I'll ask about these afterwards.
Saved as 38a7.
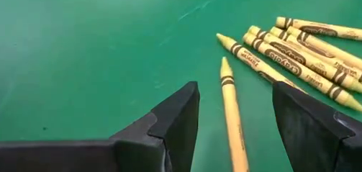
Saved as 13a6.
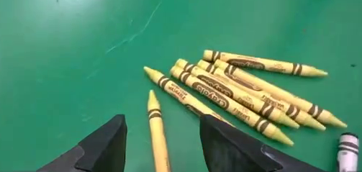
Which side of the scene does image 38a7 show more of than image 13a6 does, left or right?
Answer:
Left
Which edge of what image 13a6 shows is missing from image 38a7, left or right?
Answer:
Right
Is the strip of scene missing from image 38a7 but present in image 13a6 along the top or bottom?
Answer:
Top
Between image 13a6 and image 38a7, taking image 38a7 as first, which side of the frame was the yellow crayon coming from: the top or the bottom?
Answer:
The top
